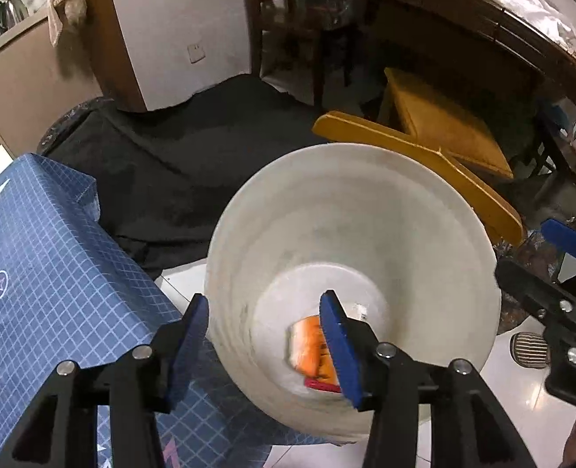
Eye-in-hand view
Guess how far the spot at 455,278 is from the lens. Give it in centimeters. I'd say 24.0 centimeters.
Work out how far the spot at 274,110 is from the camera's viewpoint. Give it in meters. Close to 0.934 meters.
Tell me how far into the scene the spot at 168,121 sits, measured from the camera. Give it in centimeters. About 85.7 centimeters from the camera.
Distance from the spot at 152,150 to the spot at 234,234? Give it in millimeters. That's roughly 611 millimeters.
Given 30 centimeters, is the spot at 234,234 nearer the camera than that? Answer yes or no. yes
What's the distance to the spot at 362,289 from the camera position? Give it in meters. The spot at 362,289 sits about 0.400 meters away.
